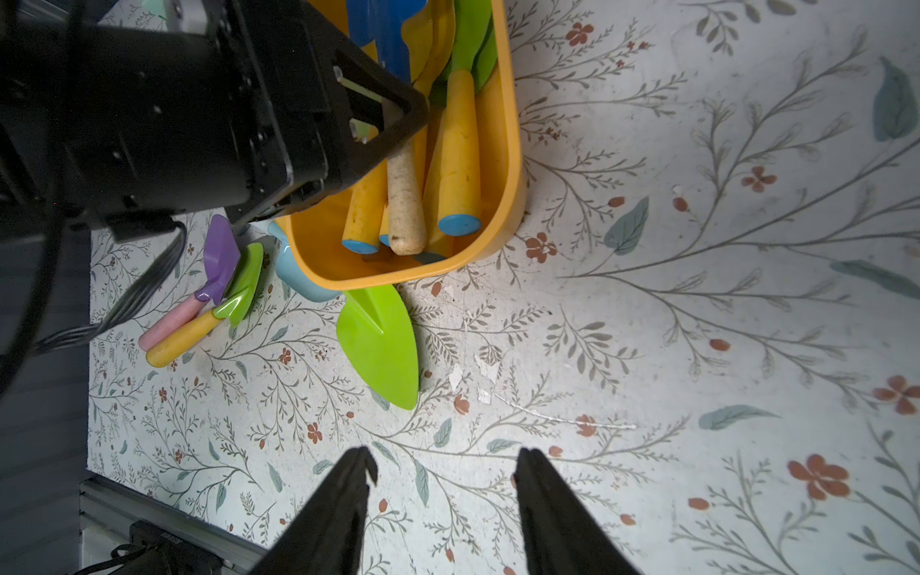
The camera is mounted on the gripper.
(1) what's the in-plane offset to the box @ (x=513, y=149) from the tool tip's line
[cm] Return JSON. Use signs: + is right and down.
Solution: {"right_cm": 3.1, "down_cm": -7.2}
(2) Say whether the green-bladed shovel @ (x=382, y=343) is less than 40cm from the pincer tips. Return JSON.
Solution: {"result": true}
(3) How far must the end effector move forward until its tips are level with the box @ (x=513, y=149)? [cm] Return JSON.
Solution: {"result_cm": 9.9}
